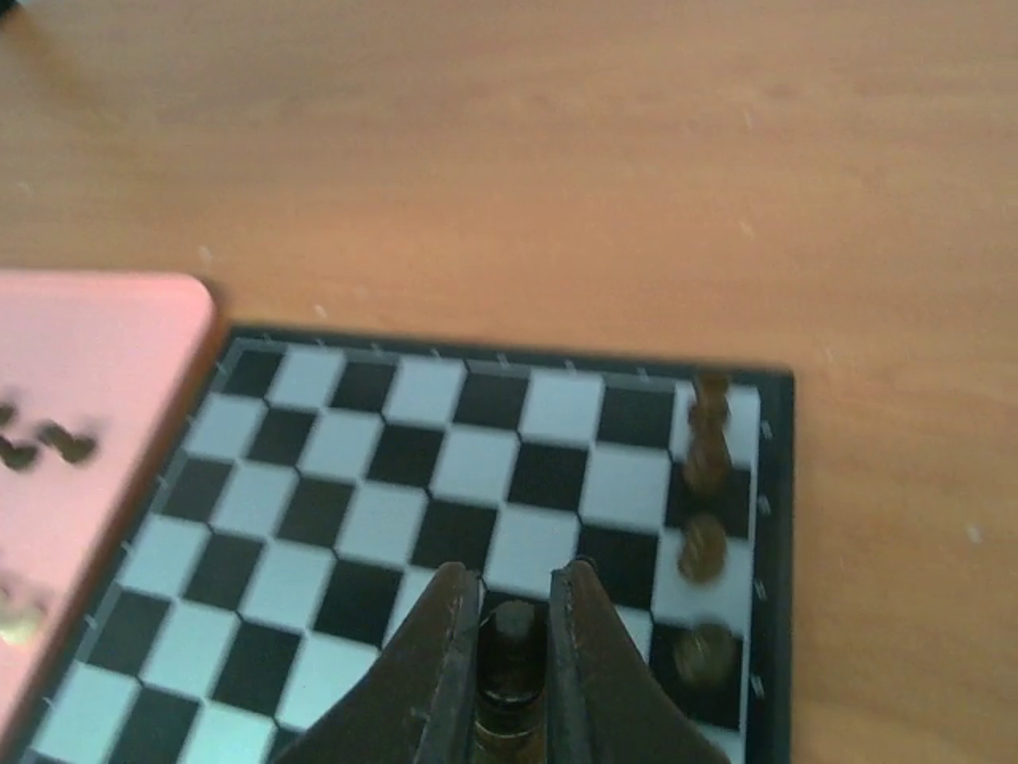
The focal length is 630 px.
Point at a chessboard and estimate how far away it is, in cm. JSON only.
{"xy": [341, 465], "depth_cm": 27.6}
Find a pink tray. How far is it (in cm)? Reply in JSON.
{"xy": [101, 349], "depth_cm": 36.1}
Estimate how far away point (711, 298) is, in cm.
30.4
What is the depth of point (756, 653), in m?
0.209
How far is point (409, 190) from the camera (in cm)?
38.6
